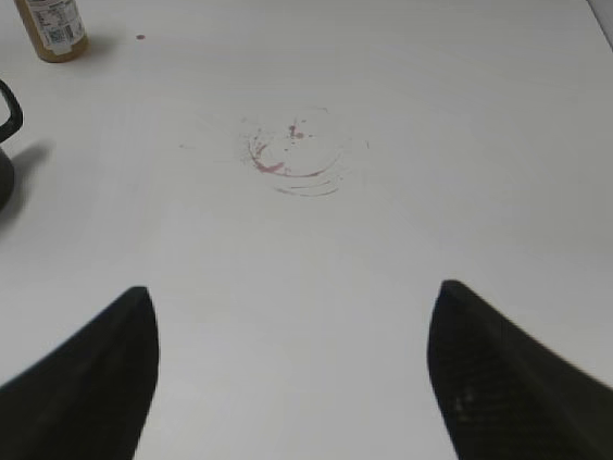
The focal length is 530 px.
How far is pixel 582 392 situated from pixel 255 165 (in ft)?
1.24

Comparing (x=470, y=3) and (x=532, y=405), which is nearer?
(x=532, y=405)

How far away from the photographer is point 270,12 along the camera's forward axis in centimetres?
58.2

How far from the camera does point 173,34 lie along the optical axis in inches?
21.85

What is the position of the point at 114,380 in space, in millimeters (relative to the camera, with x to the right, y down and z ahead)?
(-34, 26, 95)

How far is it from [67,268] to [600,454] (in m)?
0.38

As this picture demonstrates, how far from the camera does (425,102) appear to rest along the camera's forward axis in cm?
49.2

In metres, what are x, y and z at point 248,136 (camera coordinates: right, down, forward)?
(-0.051, -0.082, 0.462)

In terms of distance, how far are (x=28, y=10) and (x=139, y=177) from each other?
198mm

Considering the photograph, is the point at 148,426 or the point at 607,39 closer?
the point at 148,426

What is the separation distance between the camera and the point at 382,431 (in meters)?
0.31

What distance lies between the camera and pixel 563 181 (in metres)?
0.43

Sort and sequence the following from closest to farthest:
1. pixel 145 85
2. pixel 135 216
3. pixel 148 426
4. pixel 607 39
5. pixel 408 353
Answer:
pixel 148 426
pixel 408 353
pixel 135 216
pixel 145 85
pixel 607 39

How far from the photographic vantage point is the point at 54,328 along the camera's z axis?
350 mm

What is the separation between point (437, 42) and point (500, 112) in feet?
0.38

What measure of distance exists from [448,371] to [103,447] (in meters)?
0.07

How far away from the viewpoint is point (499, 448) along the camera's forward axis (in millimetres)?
90

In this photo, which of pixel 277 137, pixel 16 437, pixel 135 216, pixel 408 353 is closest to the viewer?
pixel 16 437

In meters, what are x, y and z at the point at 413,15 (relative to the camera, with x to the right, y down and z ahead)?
(0.117, -0.234, 0.580)

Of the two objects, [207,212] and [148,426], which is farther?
[207,212]

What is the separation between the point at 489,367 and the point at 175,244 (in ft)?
1.07

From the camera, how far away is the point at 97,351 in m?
0.09

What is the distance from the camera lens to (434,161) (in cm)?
44.7
